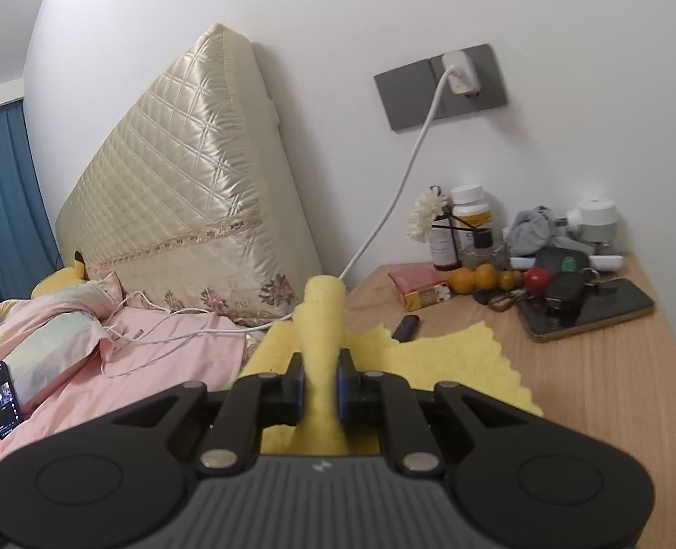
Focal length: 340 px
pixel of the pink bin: Not in frame.
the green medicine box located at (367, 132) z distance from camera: Not visible.
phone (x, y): (589, 310)
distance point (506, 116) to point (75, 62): 1478 mm.
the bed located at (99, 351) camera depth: 516 mm.
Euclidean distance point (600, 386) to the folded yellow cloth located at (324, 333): 207 mm.
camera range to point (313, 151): 543 mm.
